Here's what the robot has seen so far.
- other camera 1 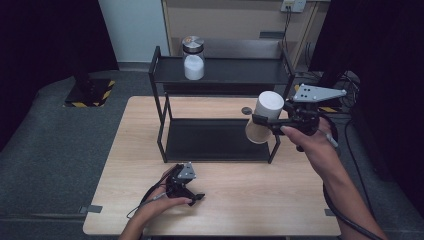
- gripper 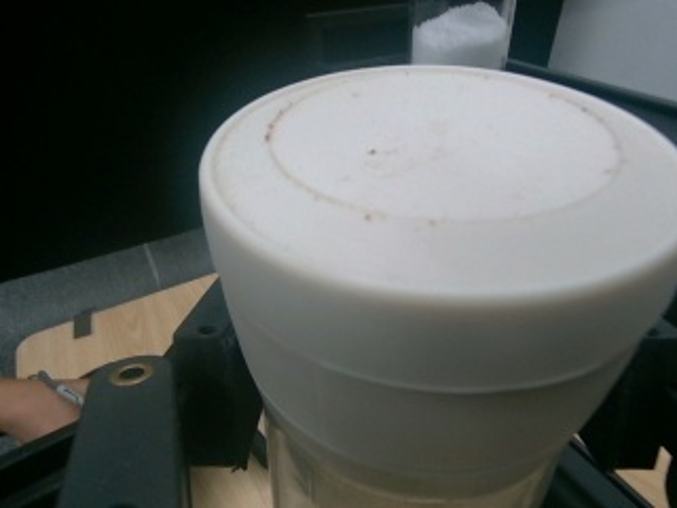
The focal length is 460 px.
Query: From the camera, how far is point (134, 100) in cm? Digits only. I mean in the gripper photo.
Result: 118.2
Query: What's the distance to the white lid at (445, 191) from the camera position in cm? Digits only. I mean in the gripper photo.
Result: 5.5
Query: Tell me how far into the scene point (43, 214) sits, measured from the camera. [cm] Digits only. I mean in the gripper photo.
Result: 122.6
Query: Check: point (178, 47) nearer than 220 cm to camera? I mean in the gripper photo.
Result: Yes.
